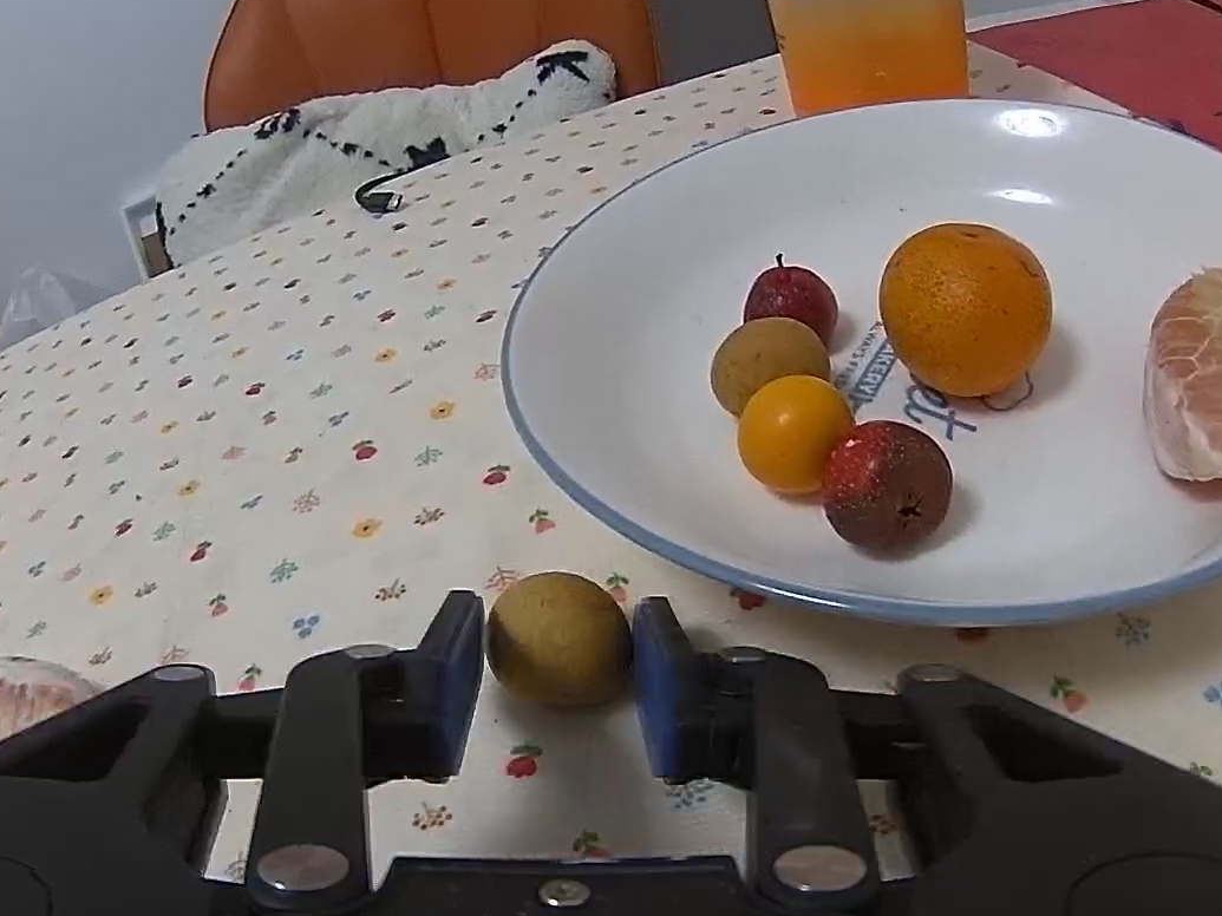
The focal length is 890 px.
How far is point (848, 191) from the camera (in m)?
0.252
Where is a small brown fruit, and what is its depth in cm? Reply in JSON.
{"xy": [557, 648], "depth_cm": 13.4}
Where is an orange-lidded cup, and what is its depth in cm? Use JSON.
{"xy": [864, 1], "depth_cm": 28.0}
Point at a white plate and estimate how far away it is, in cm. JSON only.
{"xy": [775, 587], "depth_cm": 12.1}
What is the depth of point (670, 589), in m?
0.177
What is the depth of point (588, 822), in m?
0.140
